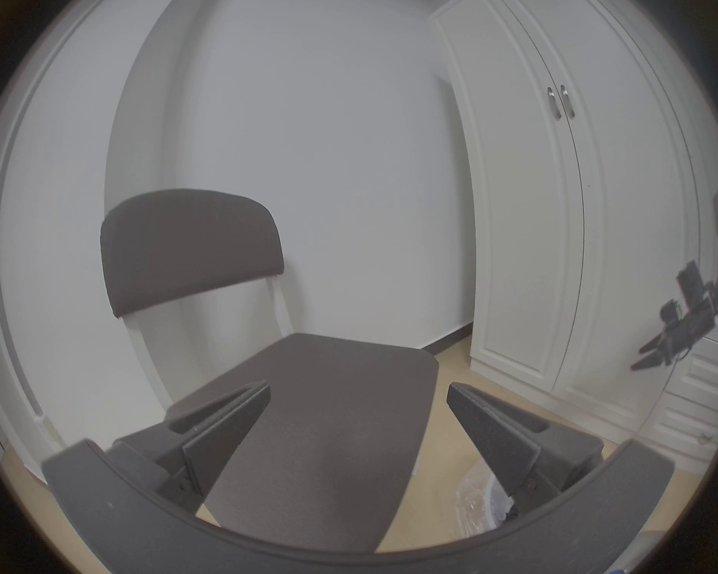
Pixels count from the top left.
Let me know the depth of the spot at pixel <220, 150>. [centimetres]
45.2 cm

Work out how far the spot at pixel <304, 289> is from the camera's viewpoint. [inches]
25.7 in

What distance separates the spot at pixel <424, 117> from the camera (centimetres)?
75.2 cm

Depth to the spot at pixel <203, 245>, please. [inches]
12.1 in

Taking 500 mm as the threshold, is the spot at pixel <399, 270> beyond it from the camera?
yep

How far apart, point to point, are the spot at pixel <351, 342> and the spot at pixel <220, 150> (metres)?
0.681 m

